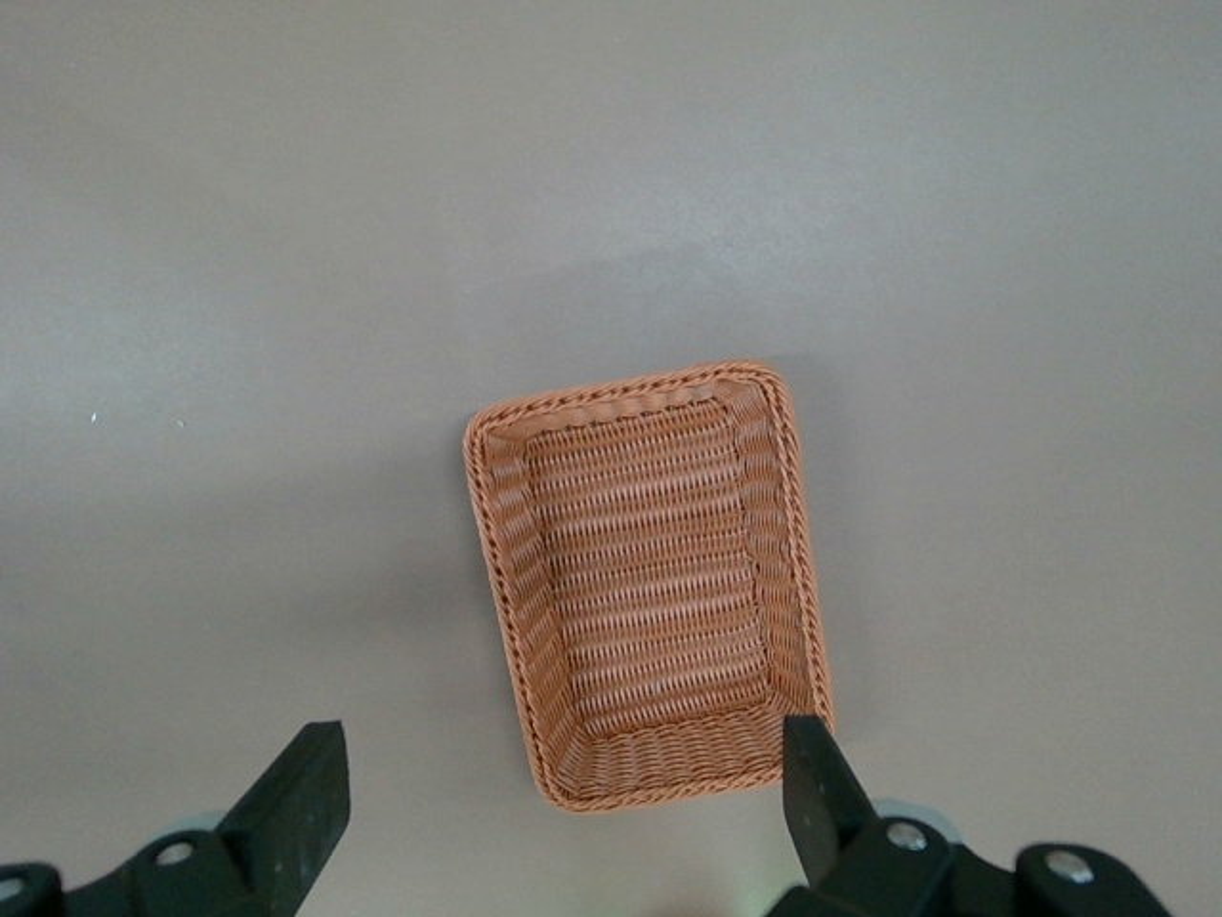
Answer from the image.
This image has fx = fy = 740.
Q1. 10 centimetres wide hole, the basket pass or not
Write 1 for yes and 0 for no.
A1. 0

